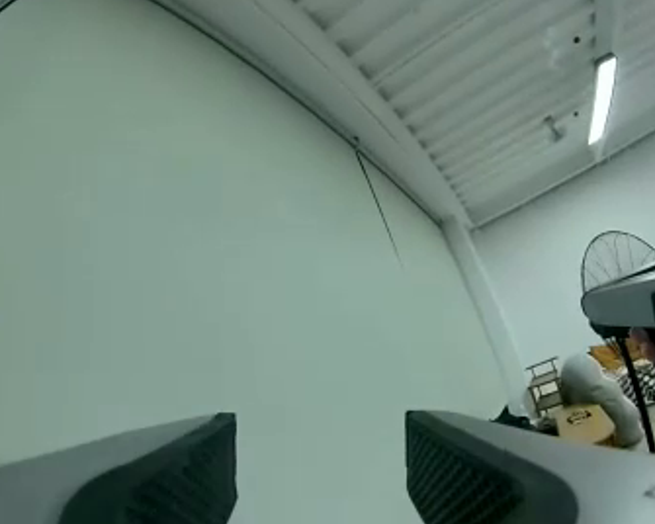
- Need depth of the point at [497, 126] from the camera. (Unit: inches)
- 94.6 inches
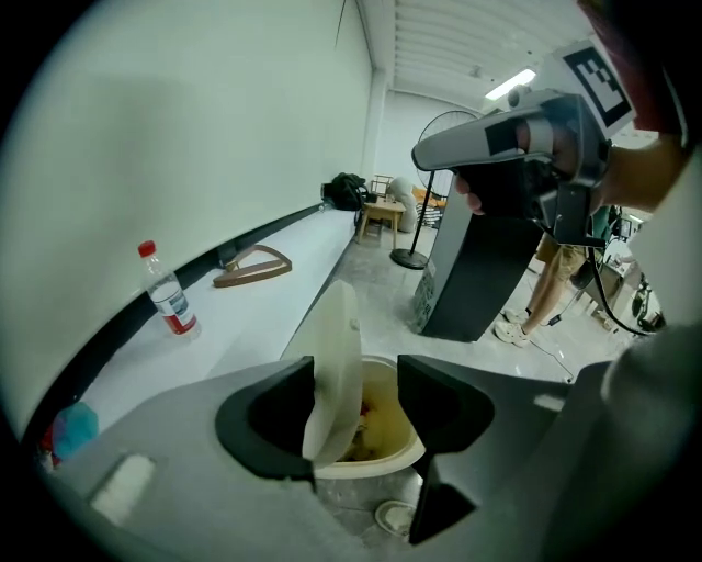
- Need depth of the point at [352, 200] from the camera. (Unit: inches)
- 56.4 inches
